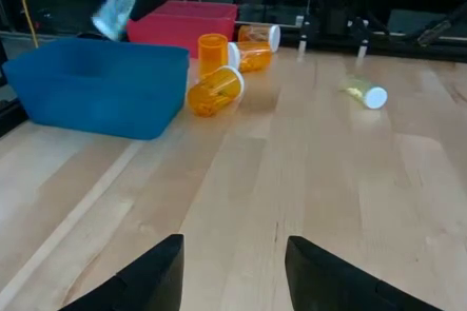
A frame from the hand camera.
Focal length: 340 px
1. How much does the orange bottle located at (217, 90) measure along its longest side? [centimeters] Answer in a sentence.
I'd say 7.9 cm.
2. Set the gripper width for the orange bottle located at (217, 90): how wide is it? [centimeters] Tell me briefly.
Roughly 4.4 cm.
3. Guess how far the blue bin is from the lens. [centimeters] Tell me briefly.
Roughly 34.6 cm.
